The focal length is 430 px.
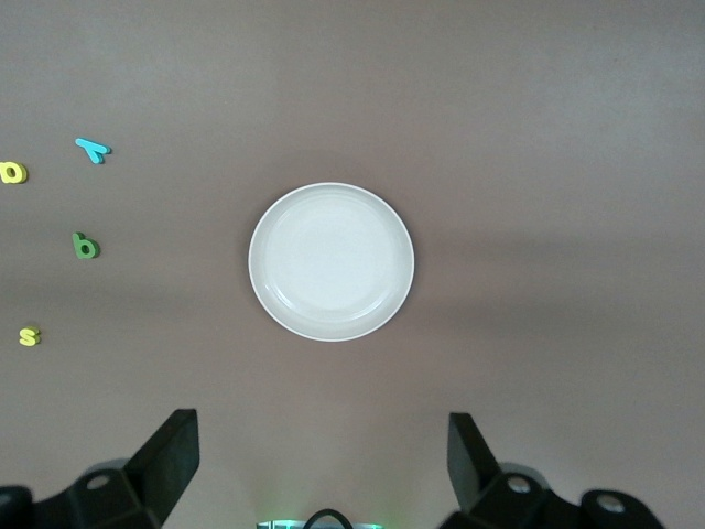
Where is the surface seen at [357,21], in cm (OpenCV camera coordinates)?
(0.2, -26.4, 45.7)

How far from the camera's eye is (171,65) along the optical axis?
467mm

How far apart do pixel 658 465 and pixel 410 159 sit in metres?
0.585

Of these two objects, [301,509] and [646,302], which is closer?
[646,302]

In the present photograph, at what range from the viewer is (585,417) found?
60.2 centimetres

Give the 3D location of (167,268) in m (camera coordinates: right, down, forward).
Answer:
(-0.236, 0.003, 0.534)

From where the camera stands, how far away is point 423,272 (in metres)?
0.539

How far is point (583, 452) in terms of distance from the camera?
61.9 centimetres

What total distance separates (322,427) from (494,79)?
1.636 ft

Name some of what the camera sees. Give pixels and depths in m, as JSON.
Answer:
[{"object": "beige plate", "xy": [332, 261], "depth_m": 0.529}]

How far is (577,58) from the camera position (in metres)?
0.470

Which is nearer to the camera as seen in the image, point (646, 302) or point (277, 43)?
point (277, 43)

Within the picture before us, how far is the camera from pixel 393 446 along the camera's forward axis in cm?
61.5

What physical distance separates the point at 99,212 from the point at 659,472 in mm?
858

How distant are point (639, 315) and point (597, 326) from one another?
0.056 m

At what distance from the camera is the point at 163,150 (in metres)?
0.493

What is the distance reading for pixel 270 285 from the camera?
0.530m
